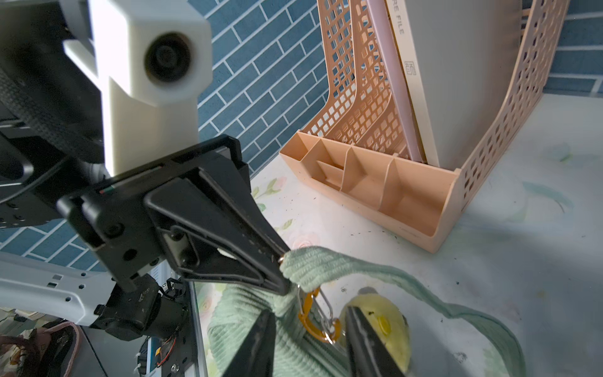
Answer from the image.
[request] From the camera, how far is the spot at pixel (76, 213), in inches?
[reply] 4.0 inches, roughly.
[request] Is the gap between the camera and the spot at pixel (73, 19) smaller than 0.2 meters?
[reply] Yes
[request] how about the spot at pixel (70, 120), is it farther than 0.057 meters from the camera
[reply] Yes
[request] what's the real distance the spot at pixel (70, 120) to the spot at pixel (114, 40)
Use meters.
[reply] It's about 0.102 meters.
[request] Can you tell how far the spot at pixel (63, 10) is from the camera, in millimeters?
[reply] 95 millimeters or so.
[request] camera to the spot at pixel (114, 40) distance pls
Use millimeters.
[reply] Close to 73 millimeters.
